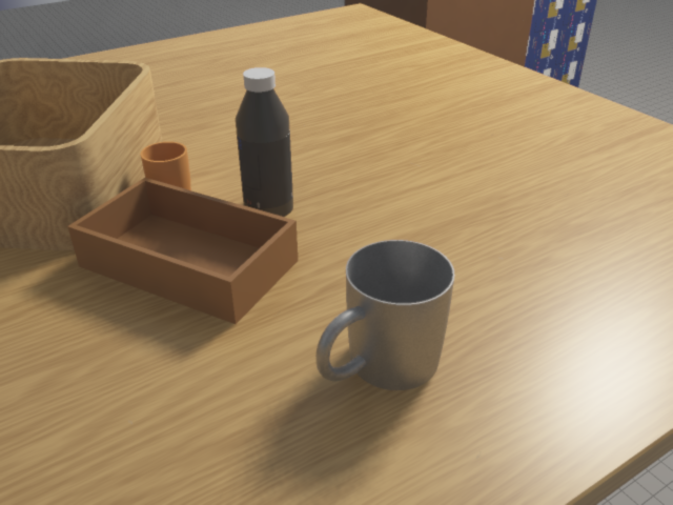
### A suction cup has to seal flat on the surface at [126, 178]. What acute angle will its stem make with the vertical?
90°

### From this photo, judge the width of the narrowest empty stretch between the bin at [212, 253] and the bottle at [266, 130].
4.4 centimetres

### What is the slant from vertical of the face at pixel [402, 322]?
1°

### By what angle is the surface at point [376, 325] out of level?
89°

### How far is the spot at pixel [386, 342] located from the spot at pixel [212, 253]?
24.0 centimetres

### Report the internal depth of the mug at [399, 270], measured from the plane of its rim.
8.2 centimetres

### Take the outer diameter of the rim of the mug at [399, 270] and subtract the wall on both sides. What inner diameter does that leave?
7.6 centimetres

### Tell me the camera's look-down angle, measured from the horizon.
35°

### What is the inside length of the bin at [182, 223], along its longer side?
17.1 centimetres

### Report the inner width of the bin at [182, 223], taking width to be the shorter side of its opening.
9.4 centimetres

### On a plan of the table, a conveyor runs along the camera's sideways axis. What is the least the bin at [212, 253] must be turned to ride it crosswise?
62°

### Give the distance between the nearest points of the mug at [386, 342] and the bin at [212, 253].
9.8 centimetres

